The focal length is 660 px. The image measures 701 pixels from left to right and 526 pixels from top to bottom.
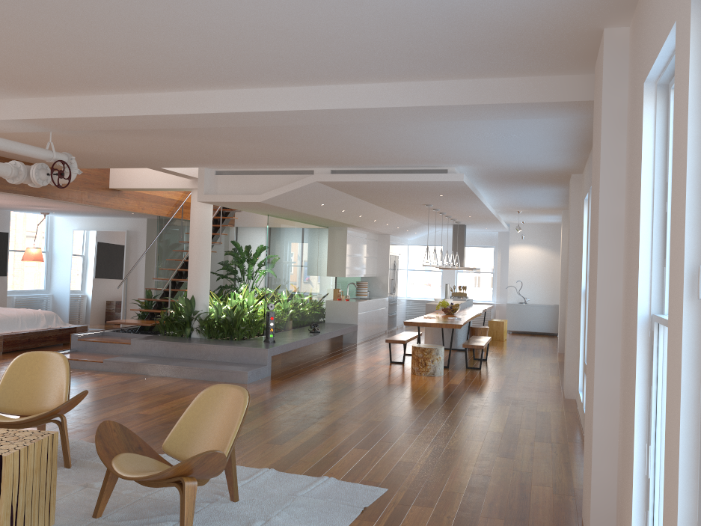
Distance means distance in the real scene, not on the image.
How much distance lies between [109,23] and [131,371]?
593 centimetres

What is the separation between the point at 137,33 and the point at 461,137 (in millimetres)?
3125

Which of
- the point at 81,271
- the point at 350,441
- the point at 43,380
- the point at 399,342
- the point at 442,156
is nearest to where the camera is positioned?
the point at 43,380

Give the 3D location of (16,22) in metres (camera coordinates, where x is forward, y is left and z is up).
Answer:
(3.72, 1.87, 1.35)

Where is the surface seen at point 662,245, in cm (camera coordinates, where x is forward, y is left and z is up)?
(279, -132, 7)

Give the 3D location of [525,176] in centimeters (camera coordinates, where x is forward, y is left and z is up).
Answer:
(829, -220, 109)

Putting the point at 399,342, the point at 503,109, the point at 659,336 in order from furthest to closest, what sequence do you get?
1. the point at 399,342
2. the point at 503,109
3. the point at 659,336

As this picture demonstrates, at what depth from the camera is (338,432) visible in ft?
19.7

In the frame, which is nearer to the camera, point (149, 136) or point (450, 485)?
point (450, 485)

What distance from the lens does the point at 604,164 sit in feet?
11.3

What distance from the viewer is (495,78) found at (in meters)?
4.43

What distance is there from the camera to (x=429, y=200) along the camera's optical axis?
32.7 feet

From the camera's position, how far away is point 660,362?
270 cm

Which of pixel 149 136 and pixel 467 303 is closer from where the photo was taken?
pixel 149 136

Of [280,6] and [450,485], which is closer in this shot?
[280,6]

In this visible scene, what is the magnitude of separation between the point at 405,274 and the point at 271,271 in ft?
23.5

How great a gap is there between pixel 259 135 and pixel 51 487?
3.62m

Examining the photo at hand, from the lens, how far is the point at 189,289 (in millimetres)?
9889

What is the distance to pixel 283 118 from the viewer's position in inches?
202

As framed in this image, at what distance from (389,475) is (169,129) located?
3.63 meters

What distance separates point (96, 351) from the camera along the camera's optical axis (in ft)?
31.4

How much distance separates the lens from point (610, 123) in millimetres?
3443

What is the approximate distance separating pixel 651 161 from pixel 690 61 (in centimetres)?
98
